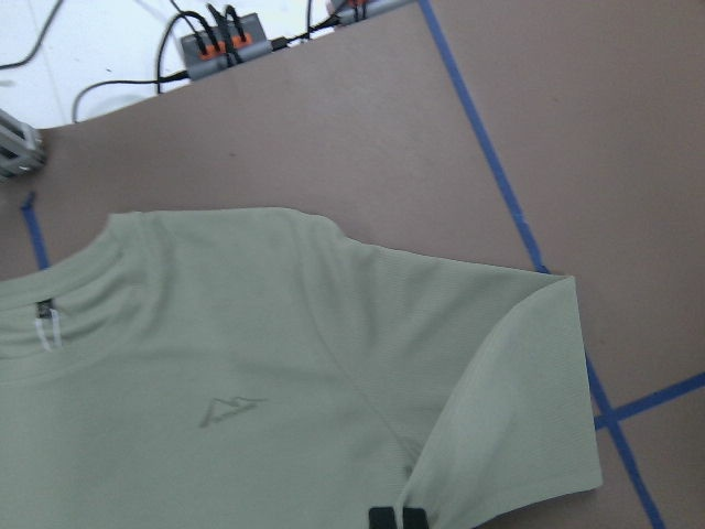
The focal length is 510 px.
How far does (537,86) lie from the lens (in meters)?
0.463

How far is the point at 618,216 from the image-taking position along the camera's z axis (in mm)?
441

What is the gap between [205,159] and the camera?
0.457 meters

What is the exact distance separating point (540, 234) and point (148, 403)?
35.9 centimetres

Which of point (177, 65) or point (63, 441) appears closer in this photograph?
point (63, 441)

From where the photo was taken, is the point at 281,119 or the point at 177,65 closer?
the point at 281,119

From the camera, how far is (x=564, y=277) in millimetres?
431

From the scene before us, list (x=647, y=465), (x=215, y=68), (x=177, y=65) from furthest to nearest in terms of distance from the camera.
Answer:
(x=177, y=65), (x=215, y=68), (x=647, y=465)

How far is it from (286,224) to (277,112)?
4.13 inches

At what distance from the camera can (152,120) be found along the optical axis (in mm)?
464

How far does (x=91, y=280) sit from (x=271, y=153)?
19.0 centimetres

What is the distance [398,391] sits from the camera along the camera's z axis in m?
0.416

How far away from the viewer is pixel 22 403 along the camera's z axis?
42.1 cm

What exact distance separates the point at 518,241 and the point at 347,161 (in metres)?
0.165

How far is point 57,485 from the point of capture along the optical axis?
0.409 metres

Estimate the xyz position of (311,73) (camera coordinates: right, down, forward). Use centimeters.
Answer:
(-3.9, -17.5, 46.9)

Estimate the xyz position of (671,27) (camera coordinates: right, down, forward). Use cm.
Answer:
(29.5, -21.9, 47.1)

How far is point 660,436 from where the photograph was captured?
1.339 ft

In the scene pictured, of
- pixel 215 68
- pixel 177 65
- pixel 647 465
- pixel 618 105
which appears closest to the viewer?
pixel 647 465

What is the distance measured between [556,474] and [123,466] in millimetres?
338

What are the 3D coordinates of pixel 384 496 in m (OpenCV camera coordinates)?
(0.024, 0.181, 0.395)

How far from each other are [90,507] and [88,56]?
48.8cm
